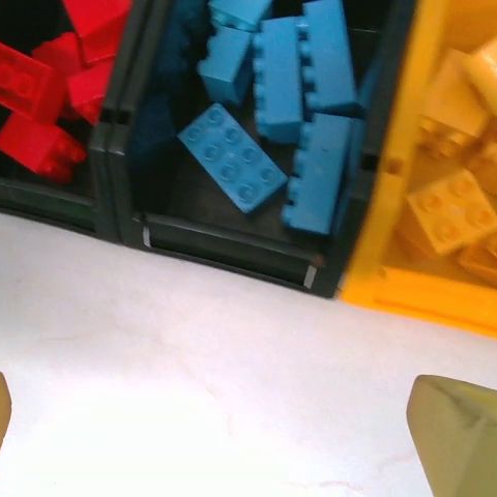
Euclidean distance to the yellow-orange bin at (x=414, y=290) from fingertips	13.7 cm
